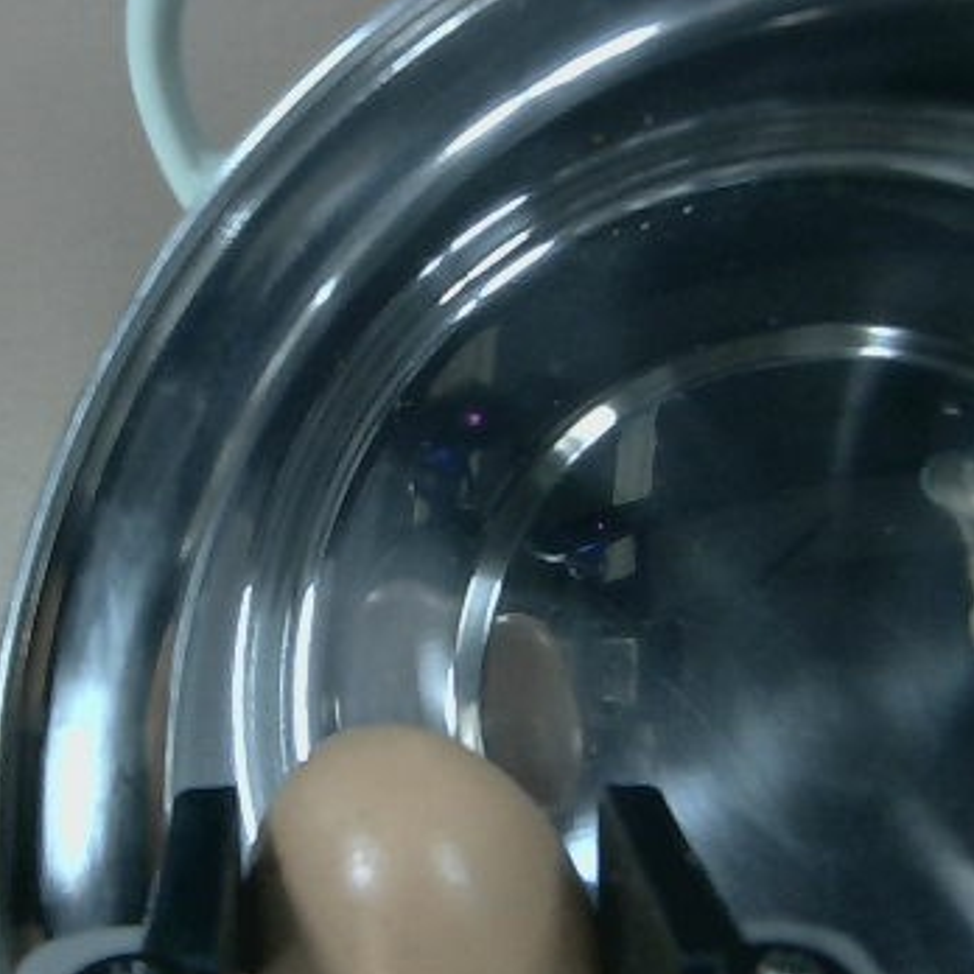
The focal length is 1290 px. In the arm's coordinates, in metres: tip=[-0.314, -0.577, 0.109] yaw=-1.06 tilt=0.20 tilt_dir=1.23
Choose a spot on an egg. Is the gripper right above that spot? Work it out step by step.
Egg: pixel (415, 902)
Where the gripper would land: (428, 800)
Offset right in the picture ~ -0.002 m
Offset up in the picture ~ -0.012 m
Picture right, in the arm's axes = (cos(yaw), sin(yaw)) = (cos(-1.06), sin(-1.06)) = (0.489, -0.872)
Picture up, in the arm's axes = (-sin(yaw), cos(yaw)) = (0.872, 0.489)
Move = offset right * picture right + offset up * picture up = -0.002 * (0.489, -0.872) + (-0.012) * (0.872, 0.489) = (-0.011, -0.004) m
New position = tip + move = (-0.314, -0.577) + (-0.011, -0.004) = (-0.325, -0.581) m
Distance to move = sqrt((-0.011)**2 + (-0.004)**2) = 0.012 m
Lined up (within 0.02 m)? 0.012 < 0.02, so yes
